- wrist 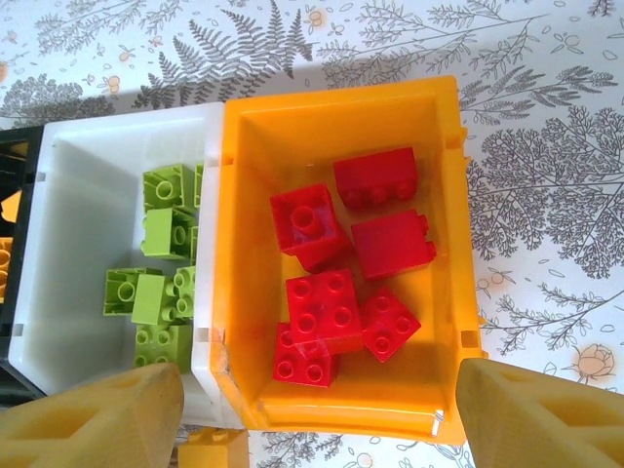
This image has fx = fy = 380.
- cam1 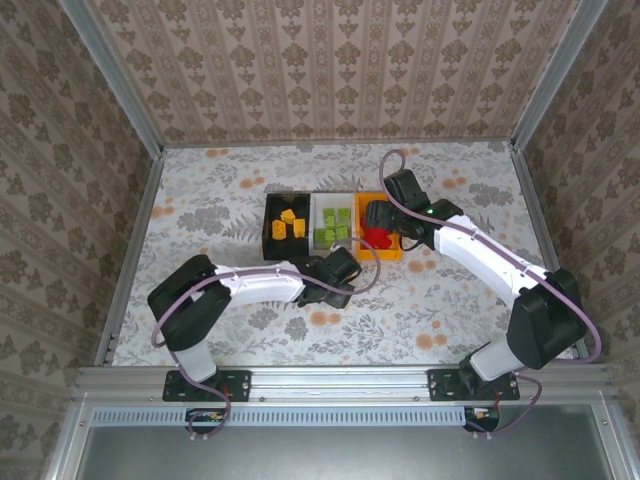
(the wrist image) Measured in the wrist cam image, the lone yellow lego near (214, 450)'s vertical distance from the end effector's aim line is 13 cm down.
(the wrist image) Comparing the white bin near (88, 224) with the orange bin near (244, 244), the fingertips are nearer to the orange bin.
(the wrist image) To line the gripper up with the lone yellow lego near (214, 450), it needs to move 6 cm to the left.
